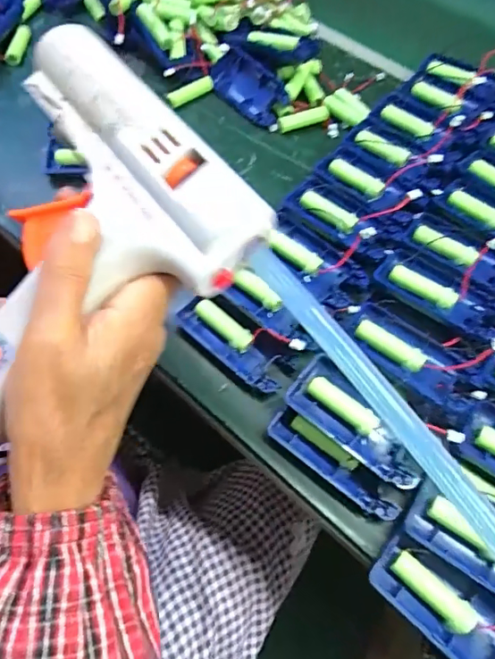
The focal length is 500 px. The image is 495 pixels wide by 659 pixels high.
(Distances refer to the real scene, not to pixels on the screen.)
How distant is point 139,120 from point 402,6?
0.58m

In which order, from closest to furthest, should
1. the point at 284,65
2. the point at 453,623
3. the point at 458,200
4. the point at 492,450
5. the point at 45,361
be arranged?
the point at 45,361, the point at 453,623, the point at 492,450, the point at 458,200, the point at 284,65

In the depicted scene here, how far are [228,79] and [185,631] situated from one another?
19.95 inches

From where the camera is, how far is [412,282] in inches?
14.84

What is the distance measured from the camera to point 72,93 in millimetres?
248

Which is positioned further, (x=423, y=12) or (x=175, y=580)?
(x=423, y=12)

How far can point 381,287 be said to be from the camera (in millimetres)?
375

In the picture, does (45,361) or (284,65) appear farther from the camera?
(284,65)

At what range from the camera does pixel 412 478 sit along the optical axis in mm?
313

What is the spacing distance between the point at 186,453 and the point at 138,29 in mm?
532

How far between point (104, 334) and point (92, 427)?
0.04 metres

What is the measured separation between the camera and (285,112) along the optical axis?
478 mm

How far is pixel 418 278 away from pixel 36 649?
31.6 centimetres

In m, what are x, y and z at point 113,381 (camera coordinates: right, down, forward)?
(-0.056, 0.021, 0.210)

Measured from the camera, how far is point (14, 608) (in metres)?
0.20

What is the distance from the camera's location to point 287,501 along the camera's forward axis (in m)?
0.53

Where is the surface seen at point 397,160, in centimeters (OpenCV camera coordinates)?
(13.0, -14.8, 42.7)

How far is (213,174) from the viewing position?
0.22 meters

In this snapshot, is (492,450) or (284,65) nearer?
(492,450)

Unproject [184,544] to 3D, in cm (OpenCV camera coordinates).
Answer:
(-5.9, 19.9, 48.1)

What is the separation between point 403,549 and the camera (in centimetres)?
30.8

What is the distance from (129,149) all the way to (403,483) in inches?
9.75

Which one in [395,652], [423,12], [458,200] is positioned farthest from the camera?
[395,652]
